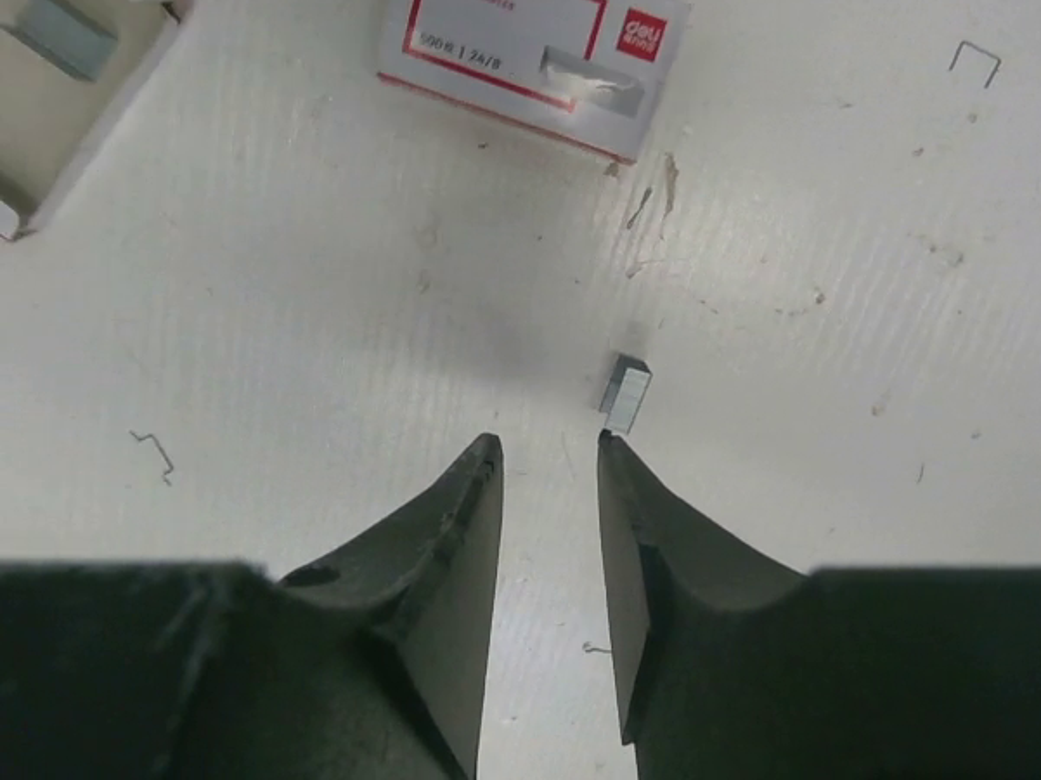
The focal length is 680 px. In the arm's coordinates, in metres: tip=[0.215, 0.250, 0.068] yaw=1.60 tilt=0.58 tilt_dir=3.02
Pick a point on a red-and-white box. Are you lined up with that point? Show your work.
Red-and-white box: at (560, 44)
Going straight down, the gripper lands at: (535, 374)
Gap right in the picture ≈ 0.006 m
Gap up in the picture ≈ 0.087 m
Picture right, in the arm's axes = (cos(yaw), sin(yaw)) = (cos(1.60), sin(1.60)) = (-0.029, 1.000)
Picture up, in the arm's axes = (-sin(yaw), cos(yaw)) = (-1.000, -0.029)
Move = gap right × picture right + gap up × picture up = 0.006 × (-0.029, 1.000) + 0.087 × (-1.000, -0.029) = (-0.087, 0.003) m
Goal = tip + move = (0.215, 0.250) + (-0.087, 0.003) = (0.128, 0.253) m
Length of the move = √((-0.087)² + 0.003²) = 0.087 m
Lined up (within 0.02 m)? 0.087 ≥ 0.02, so no
